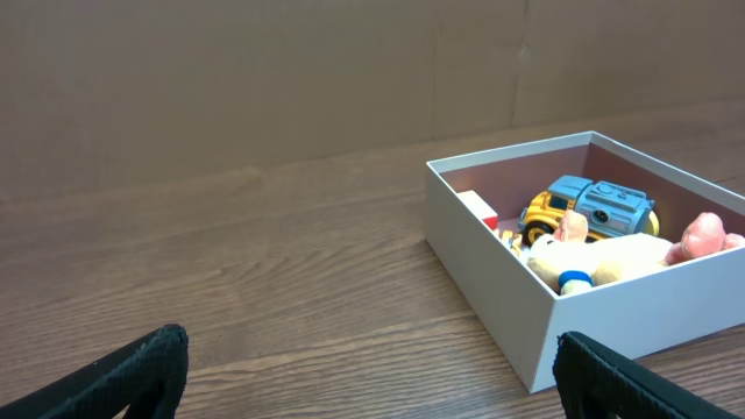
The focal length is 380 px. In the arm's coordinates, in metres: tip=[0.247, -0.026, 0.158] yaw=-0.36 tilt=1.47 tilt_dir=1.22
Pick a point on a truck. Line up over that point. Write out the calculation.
Truck: pixel (614, 205)
Where the gripper would land: below the picture
Offset right in the picture ≈ 0.199 m
Offset up in the picture ≈ 0.214 m
Picture right, in the arm's axes = (cos(yaw), sin(yaw)) = (cos(-0.36), sin(-0.36)) = (0.936, -0.352)
Picture up, in the arm's axes = (-sin(yaw), cos(yaw)) = (0.352, 0.936)
Move = offset right × picture right + offset up × picture up = 0.199 × (0.936, -0.352) + 0.214 × (0.352, 0.936) = (0.262, 0.130) m
New position = tip + move = (0.247, -0.026) + (0.262, 0.130) = (0.509, 0.104) m
Length of the move = √(0.262² + 0.130²) = 0.292 m
Lined up to begin with (within 0.02 m)? 0.292 ≥ 0.02, so no
